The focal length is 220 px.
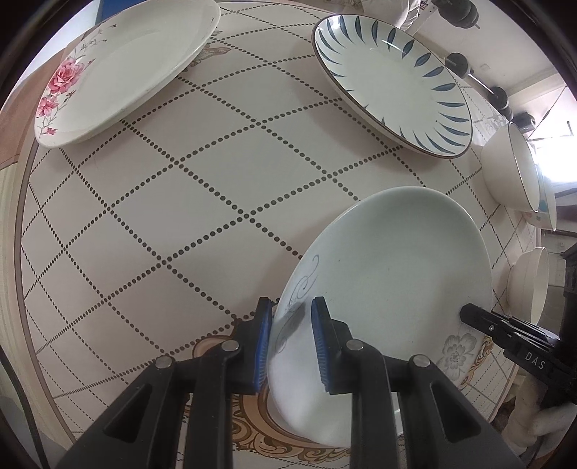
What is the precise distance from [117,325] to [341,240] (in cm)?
17.1

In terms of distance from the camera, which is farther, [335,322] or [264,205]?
[264,205]

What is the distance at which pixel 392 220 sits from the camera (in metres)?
0.14

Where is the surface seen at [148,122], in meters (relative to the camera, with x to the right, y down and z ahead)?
(-0.108, -0.093, 0.124)

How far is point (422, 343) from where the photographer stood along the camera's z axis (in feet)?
0.52

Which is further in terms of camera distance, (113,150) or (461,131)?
(461,131)

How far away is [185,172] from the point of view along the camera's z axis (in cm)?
13.0

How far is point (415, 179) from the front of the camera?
161 mm

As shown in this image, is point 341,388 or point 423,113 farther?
point 423,113

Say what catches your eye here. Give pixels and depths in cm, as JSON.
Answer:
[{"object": "bench", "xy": [224, 202], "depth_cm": 13.5}]

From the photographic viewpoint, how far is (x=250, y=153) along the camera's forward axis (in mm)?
138

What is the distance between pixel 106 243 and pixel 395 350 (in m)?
0.24

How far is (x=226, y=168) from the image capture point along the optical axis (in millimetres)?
135

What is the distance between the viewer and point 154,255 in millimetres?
127

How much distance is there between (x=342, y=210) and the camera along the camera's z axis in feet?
0.49

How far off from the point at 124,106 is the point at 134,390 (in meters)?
0.15

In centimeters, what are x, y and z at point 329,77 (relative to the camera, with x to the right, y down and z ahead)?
(2.7, -11.4, 11.6)
